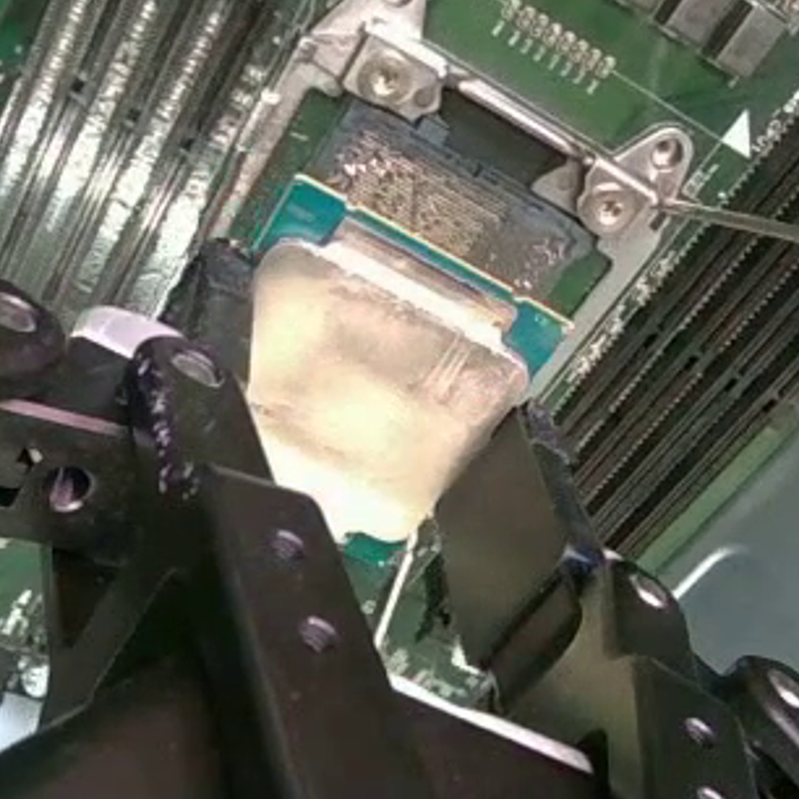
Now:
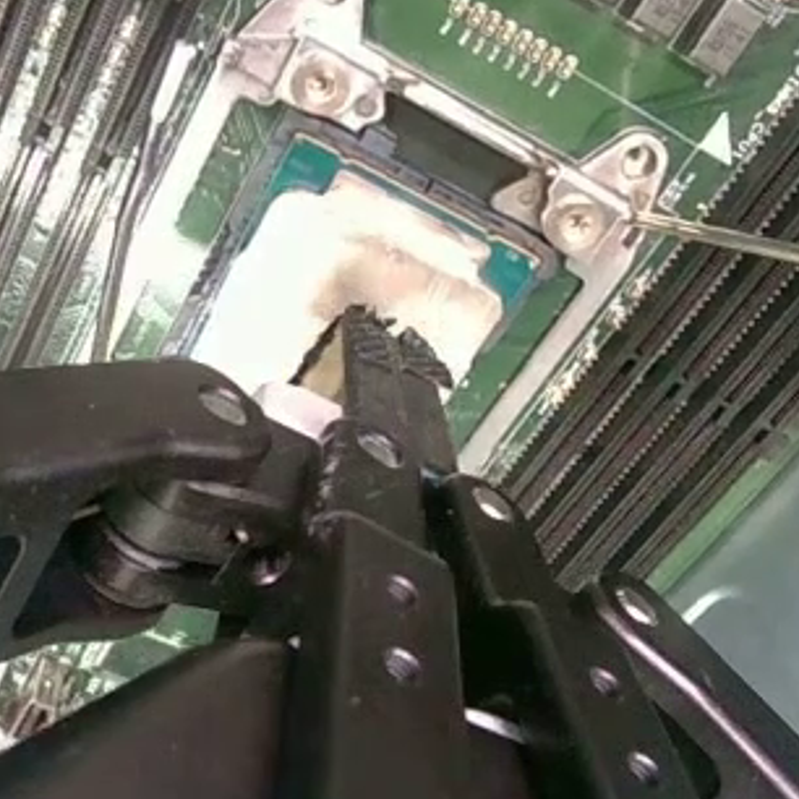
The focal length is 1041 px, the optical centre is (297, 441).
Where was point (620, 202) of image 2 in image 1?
[648, 189]
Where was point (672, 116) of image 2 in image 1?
[698, 112]
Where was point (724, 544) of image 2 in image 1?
[733, 504]
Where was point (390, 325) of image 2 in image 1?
hidden
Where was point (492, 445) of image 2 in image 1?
hidden
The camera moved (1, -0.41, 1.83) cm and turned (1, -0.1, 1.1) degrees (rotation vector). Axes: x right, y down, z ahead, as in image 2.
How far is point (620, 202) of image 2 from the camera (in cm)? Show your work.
Match in image 1: (648, 189)
Lens distortion: small
With the camera's turn undone = (648, 189) rotated by (-1, 0.1, -1.1) degrees = (644, 201)
Disparity in x = 644 - 620 = 24 px
Pixels from centre = 644 - 297 = 347 px
Depth = (focal length × move right - pixels from centre × move ahead) / disparity = (1041 × 1 - 347 × 1.83) / 24 = (1041 - 635.01) / 24 = 405.99 / 24 = 16.9 cm
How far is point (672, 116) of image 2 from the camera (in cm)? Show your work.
Match in image 1: (698, 112)
Lens distortion: small
With the camera's turn undone = (698, 112) rotated by (-1, 0.1, -1.1) degrees = (692, 124)
Disparity in x = 692 - 672 = 20 px
Pixels from centre = 692 - 297 = 395 px
Depth = (focal length × move right - pixels from centre × move ahead) / disparity = (1041 × 1 - 395 × 1.83) / 20 = (1041 - 722.85) / 20 = 318.15 / 20 = 15.9 cm
